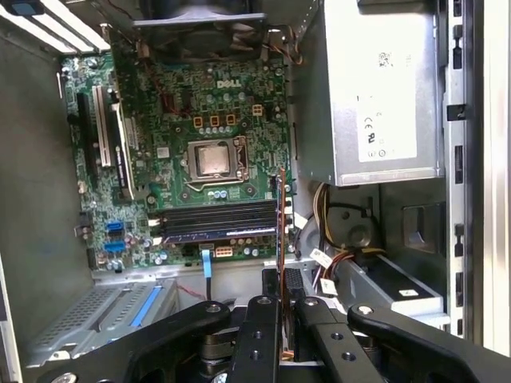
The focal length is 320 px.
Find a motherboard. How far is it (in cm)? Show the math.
Pixel: (181, 145)
Edge pixels: (74, 157), (289, 138)
Size in pixels = sqrt((289 - 74)^2 + (157 - 138)^2) = 216 px
Physical size: about 24.5 cm
Depth = focal length * physical size / size in pixels = 320 * 24.5 / 216 = 36.3 cm
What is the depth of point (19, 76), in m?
0.282
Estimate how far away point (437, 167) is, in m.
0.229
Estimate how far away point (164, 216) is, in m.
0.360
